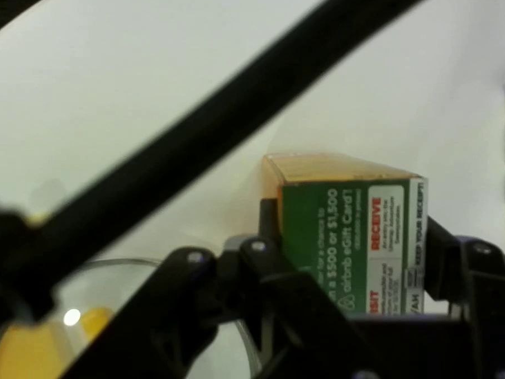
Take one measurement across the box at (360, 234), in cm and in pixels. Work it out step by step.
Real span ≈ 4.8 cm
Opposite edges: (282, 232), (425, 236)
Apparent span = sqrt((425 - 282)^2 + (236 - 232)^2) = 143 px
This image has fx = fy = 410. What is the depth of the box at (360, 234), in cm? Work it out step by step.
Distance from the camera = focal length * real span / apparent span = 410 * 4.8 / 143 = 13.8 cm
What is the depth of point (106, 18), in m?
0.24
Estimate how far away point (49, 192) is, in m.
0.25
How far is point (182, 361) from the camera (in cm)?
10.0
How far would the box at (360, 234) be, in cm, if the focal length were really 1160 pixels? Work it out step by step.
Distance from the camera = focal length * real span / apparent span = 1160 * 4.8 / 143 = 38.9 cm
